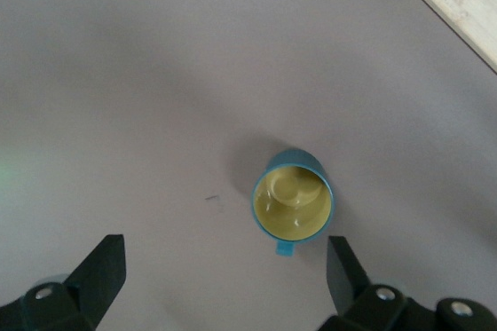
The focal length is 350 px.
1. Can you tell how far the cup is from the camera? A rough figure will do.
16in
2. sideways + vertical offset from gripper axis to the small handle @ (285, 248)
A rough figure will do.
right 2in; down 3in
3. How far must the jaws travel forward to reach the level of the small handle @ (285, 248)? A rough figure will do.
7in
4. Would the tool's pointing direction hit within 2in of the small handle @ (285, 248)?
no
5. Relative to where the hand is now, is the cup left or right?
right
